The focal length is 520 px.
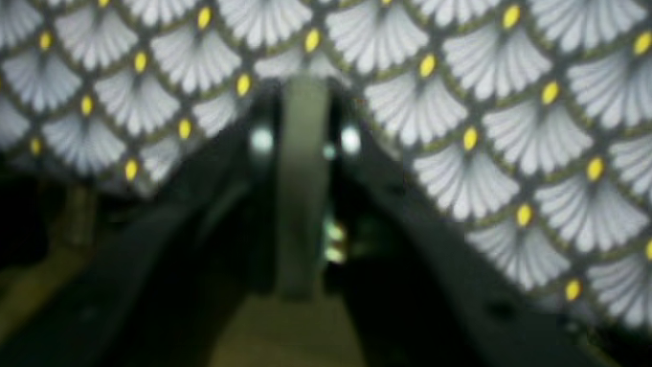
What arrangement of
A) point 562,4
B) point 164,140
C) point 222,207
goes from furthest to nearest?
point 164,140, point 562,4, point 222,207

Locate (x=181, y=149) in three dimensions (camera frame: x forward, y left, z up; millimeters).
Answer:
(187, 53, 12)

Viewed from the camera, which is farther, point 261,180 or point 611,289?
point 611,289

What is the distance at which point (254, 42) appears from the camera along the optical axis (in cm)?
17.7

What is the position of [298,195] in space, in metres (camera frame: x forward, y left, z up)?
(0.103, 0.006, -0.002)

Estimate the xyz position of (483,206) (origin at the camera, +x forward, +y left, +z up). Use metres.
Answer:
(0.180, -0.052, -0.007)

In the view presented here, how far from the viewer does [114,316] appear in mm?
61

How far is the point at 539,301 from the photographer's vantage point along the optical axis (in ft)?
0.600

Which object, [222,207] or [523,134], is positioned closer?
[222,207]

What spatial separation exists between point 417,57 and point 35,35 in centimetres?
14.0

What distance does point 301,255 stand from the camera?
106 mm

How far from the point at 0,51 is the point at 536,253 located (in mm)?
207

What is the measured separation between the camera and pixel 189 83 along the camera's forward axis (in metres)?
0.182

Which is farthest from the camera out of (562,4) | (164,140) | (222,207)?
(164,140)

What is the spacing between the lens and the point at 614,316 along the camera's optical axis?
0.181m

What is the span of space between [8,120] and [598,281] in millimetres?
219

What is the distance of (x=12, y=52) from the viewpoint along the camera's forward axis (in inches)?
7.32

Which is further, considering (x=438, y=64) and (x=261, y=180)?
(x=438, y=64)

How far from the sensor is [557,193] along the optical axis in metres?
0.176

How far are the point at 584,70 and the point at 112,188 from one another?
168 mm

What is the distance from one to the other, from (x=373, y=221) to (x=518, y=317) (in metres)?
0.027

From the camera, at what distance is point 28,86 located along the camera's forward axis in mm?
188
